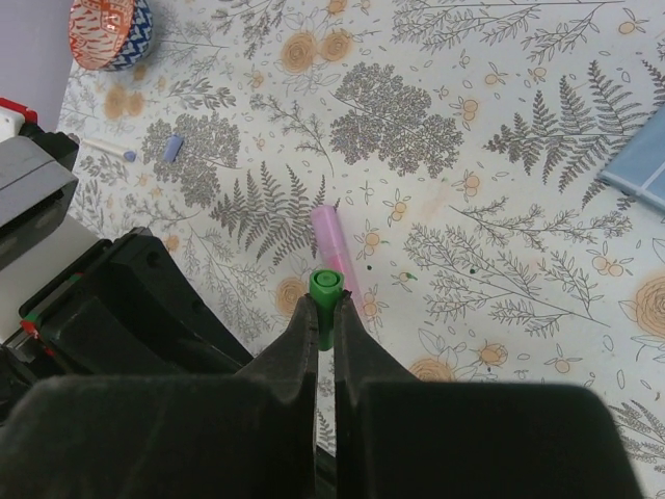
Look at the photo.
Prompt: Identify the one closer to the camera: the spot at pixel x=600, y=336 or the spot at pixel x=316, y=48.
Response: The spot at pixel x=600, y=336.

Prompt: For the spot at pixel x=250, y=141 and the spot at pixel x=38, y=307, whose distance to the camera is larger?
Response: The spot at pixel x=250, y=141.

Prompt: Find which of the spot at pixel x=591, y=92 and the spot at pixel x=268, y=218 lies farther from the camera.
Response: The spot at pixel x=268, y=218.

